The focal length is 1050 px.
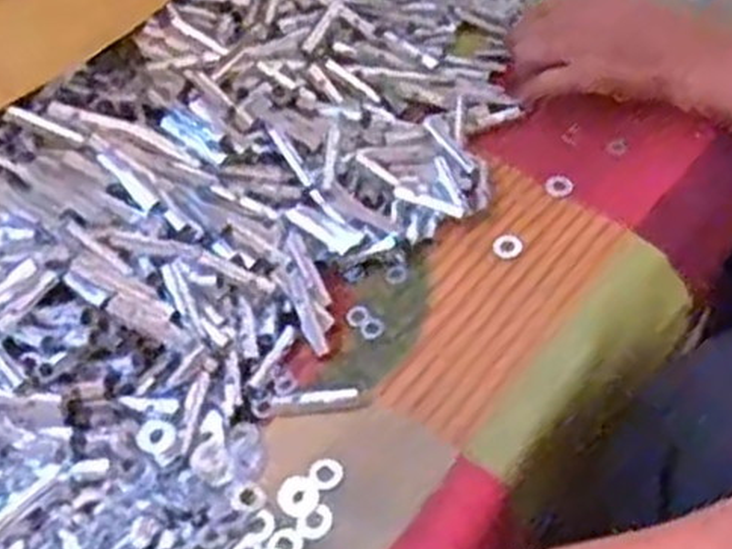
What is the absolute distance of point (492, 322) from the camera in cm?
58.8

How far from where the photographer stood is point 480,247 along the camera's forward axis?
1.995 feet

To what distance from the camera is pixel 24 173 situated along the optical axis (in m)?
0.570

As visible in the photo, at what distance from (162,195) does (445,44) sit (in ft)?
0.762

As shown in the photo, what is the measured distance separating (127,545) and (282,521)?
69 millimetres

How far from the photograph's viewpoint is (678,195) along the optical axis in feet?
2.116

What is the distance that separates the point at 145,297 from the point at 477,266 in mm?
183

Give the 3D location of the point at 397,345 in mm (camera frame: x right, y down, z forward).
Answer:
(17, 38, 579)

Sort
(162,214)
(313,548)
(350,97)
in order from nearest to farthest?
(313,548), (162,214), (350,97)

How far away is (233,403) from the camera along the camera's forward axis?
0.551 metres

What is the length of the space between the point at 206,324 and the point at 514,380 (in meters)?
0.166

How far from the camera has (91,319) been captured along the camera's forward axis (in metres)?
0.534

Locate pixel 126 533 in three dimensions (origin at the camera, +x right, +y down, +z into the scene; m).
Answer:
(-0.108, 0.117, 0.509)

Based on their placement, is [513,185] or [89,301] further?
[513,185]

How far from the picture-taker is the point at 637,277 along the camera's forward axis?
59.9 centimetres

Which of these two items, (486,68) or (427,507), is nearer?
(427,507)

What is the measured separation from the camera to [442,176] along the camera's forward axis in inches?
24.90

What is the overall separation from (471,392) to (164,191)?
199mm

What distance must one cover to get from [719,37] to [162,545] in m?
0.460

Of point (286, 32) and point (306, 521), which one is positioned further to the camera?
point (286, 32)

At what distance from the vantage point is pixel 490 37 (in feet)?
2.323

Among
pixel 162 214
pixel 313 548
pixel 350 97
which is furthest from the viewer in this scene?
pixel 350 97

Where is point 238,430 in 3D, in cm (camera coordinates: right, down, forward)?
(-6.3, 7.7, 54.3)
